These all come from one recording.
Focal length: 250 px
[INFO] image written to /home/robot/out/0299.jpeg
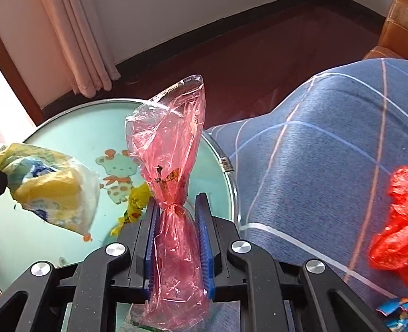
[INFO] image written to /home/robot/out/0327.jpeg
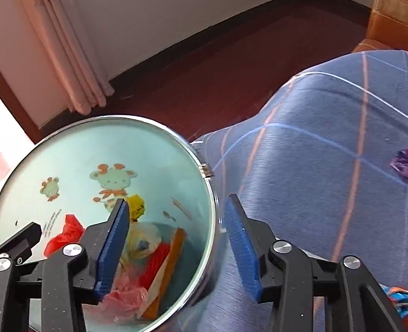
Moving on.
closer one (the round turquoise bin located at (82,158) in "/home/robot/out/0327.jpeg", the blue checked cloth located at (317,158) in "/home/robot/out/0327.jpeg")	blue checked cloth
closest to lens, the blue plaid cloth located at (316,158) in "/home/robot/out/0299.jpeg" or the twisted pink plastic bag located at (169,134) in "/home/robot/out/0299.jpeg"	twisted pink plastic bag
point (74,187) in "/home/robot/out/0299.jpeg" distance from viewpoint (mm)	127
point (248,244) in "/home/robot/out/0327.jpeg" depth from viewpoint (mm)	86
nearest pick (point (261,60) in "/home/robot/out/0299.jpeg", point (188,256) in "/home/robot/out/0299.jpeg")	point (188,256) in "/home/robot/out/0299.jpeg"
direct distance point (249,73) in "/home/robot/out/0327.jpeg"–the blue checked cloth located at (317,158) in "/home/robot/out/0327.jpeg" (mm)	1189
